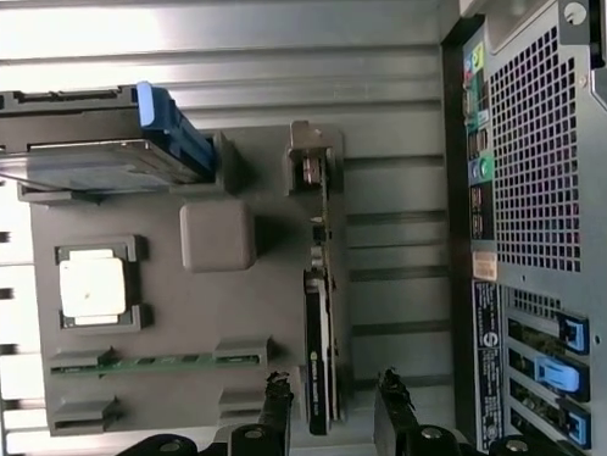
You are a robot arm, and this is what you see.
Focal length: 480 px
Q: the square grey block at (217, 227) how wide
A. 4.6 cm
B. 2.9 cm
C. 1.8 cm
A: B.
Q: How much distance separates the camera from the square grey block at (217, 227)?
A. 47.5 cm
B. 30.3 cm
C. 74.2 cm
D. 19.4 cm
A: D.
